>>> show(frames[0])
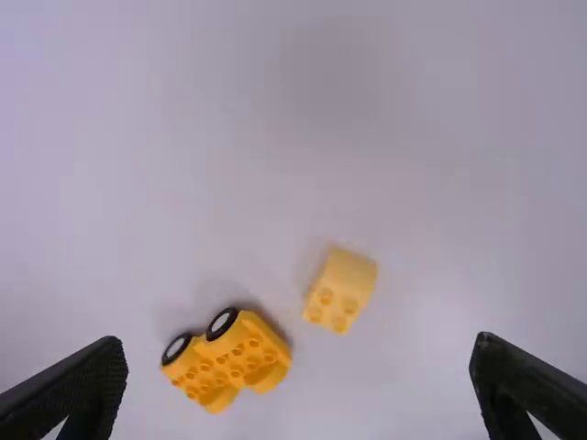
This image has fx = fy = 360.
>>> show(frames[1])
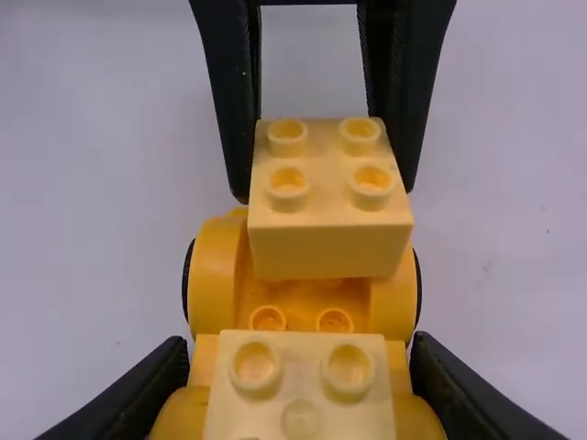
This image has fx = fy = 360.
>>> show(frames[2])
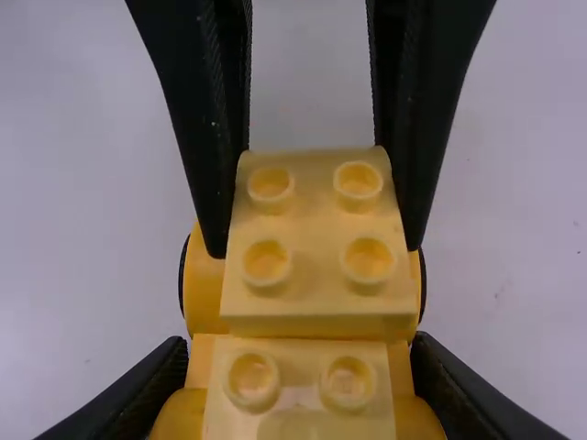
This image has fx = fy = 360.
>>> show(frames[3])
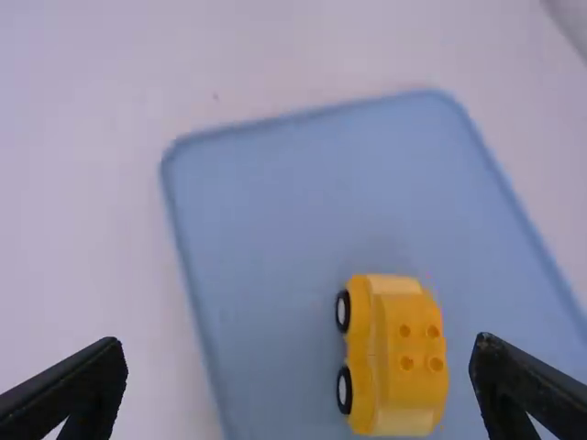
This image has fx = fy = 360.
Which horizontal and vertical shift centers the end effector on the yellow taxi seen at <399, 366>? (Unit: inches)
right 1.9; down 2.5
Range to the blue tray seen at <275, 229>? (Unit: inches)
10.0
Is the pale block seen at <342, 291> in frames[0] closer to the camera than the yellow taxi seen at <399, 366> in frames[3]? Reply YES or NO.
NO
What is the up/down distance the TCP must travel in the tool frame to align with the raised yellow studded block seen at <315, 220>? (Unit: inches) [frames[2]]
up 1.7
